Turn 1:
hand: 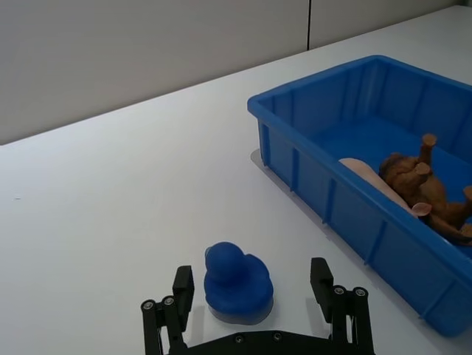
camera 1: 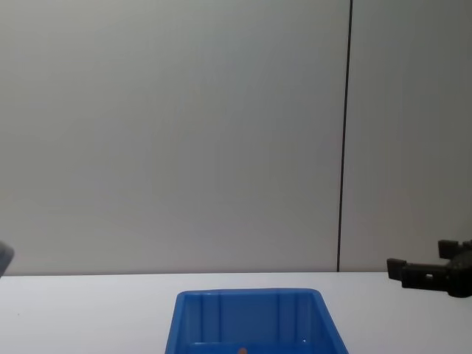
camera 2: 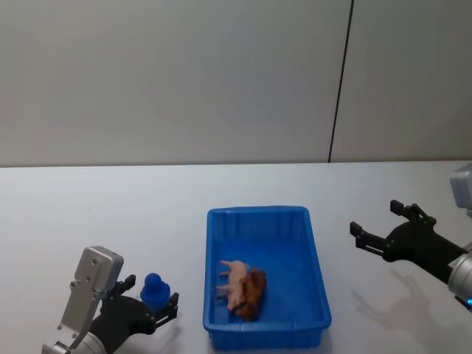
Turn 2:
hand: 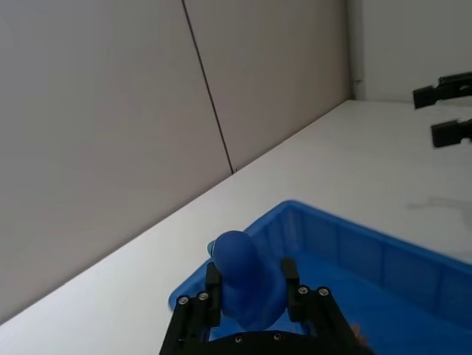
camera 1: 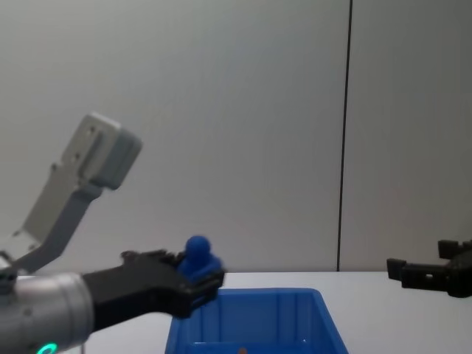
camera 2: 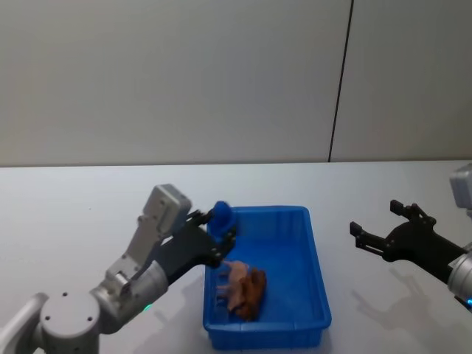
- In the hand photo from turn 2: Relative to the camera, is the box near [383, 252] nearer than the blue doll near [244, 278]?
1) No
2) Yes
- 1
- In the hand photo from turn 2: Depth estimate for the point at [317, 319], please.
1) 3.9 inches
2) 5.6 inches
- 2
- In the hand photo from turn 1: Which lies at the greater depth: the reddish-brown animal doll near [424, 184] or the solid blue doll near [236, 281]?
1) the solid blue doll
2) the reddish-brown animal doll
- 2
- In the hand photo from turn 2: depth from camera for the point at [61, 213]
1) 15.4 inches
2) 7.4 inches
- 1
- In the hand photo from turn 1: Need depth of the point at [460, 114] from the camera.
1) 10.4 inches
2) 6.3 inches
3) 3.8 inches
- 1
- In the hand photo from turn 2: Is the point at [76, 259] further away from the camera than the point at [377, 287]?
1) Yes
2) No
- 1
